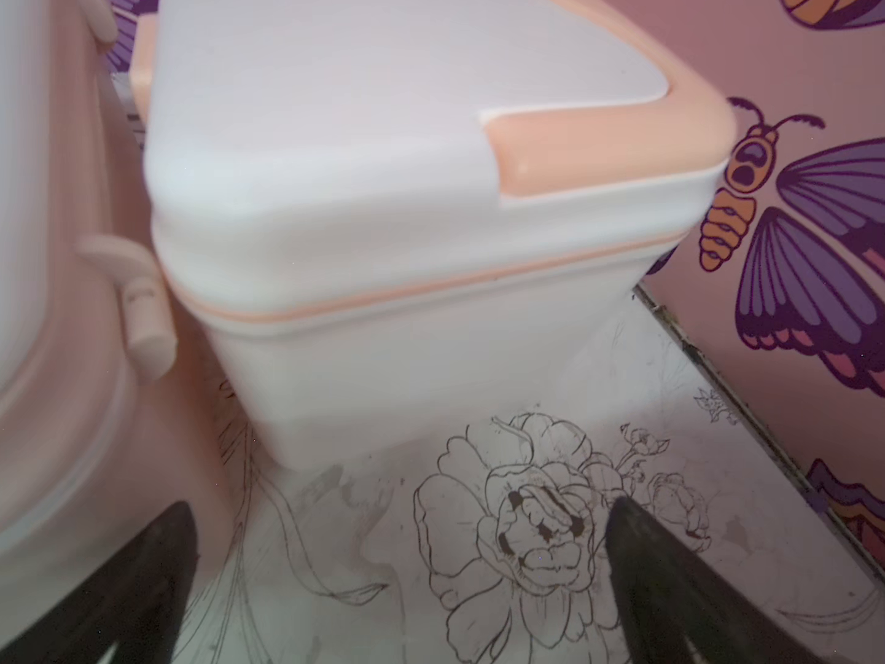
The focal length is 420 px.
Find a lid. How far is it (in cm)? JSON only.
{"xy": [400, 123], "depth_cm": 9.0}
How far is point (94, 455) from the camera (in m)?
0.072
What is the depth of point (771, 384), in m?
0.256
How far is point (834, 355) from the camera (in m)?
0.224
